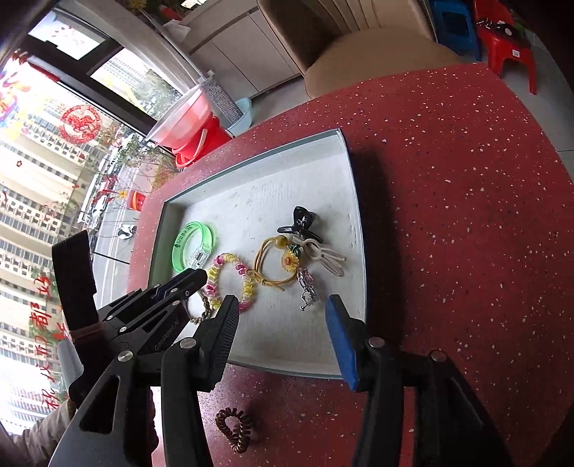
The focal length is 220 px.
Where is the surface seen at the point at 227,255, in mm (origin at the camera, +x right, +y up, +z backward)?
(-59, -11, -239)

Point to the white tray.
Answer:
(353, 201)

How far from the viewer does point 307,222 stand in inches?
7.65

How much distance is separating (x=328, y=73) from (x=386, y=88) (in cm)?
36.6

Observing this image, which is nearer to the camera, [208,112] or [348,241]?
[348,241]

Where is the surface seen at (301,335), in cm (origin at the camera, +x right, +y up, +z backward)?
(1.8, -7.9, -18.1)

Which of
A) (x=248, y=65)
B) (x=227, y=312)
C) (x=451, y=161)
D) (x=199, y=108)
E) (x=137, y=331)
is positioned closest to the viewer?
(x=227, y=312)

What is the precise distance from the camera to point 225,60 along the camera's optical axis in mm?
1010

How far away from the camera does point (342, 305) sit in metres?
0.108

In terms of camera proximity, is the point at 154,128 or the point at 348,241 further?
the point at 154,128

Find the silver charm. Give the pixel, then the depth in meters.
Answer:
[307,287], 0.187 meters

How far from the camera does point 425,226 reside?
15.5cm

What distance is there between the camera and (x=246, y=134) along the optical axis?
328mm

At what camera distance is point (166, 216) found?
0.324 m

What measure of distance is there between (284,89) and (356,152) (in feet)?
4.757

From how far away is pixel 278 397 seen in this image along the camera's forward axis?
0.569ft

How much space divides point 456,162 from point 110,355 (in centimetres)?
32.0

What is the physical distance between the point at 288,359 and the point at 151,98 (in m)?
1.592

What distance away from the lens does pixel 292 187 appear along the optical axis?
0.769ft
